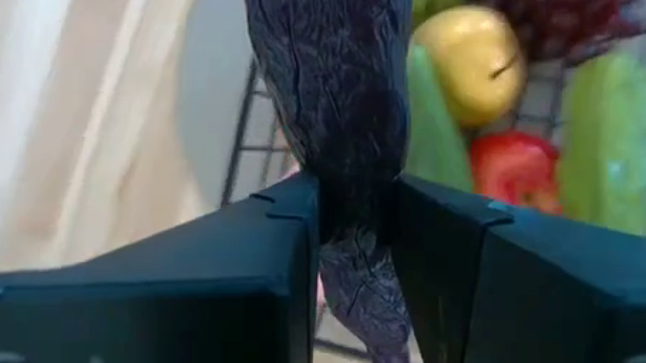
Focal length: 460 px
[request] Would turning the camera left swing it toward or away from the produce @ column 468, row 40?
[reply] away from
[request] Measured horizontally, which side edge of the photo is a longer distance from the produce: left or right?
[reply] left
